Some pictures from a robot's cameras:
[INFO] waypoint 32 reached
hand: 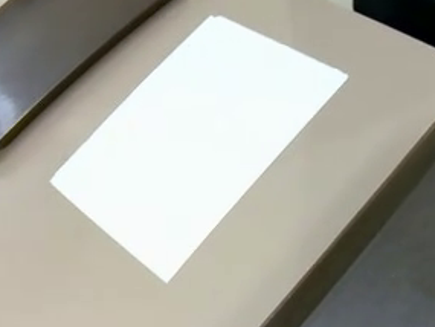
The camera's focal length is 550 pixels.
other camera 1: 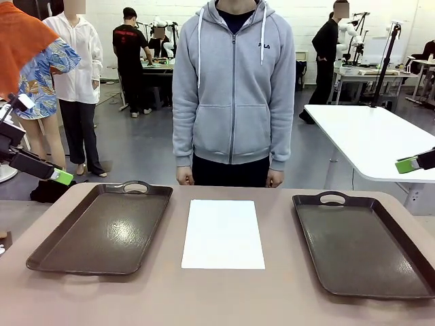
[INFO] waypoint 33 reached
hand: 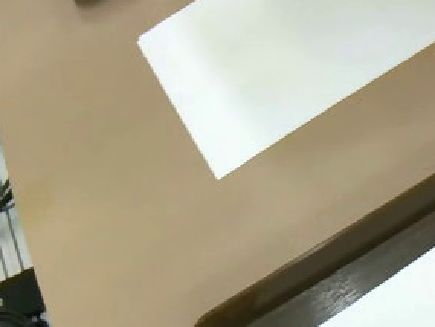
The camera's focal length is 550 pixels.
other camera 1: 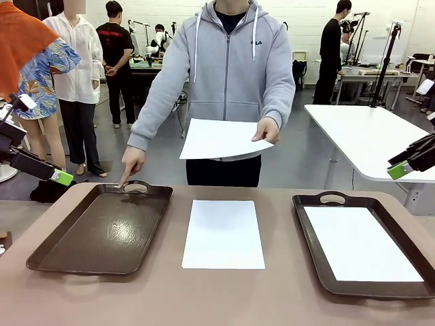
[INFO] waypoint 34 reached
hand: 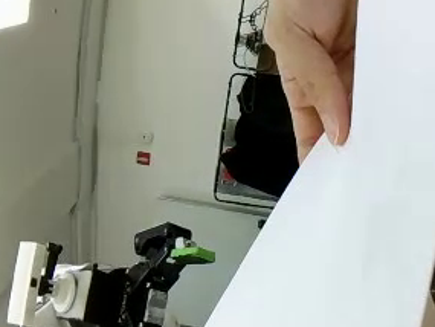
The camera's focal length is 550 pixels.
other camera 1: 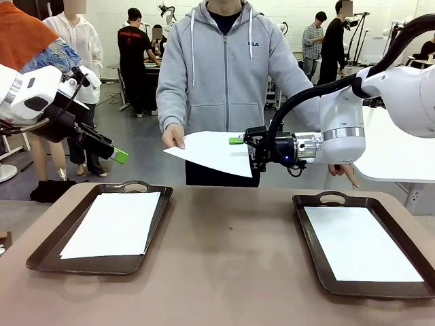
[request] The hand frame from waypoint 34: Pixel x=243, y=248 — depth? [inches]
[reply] 182.2
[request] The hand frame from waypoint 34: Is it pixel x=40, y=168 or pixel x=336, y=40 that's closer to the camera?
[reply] pixel x=336, y=40
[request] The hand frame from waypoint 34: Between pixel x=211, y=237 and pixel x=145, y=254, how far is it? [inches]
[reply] 164.9
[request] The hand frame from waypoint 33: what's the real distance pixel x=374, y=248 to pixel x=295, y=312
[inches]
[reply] 3.2
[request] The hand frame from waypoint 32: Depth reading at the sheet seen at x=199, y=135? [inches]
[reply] 24.2
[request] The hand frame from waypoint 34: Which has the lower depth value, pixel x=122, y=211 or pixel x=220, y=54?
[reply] pixel x=220, y=54
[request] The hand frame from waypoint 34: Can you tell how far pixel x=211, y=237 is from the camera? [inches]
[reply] 184.3
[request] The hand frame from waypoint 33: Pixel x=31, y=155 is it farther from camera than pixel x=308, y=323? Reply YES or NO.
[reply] YES
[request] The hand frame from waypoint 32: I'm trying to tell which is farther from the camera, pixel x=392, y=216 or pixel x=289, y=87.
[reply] pixel x=289, y=87
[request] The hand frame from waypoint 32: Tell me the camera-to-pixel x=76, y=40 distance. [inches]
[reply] 30.5
